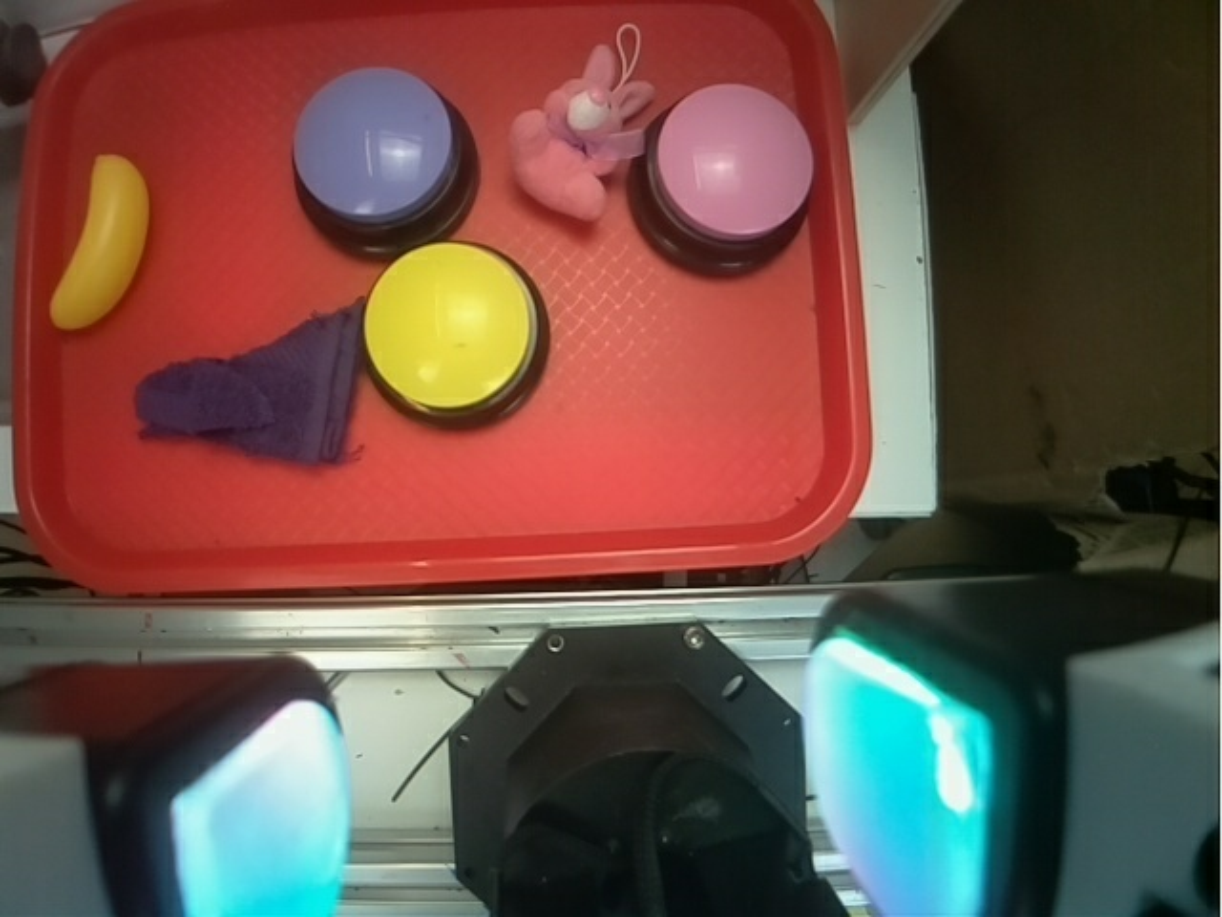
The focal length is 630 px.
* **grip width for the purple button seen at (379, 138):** 6.9cm
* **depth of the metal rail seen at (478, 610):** 27.6cm
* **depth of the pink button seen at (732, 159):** 26.6cm
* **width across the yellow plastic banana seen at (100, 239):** 2.8cm
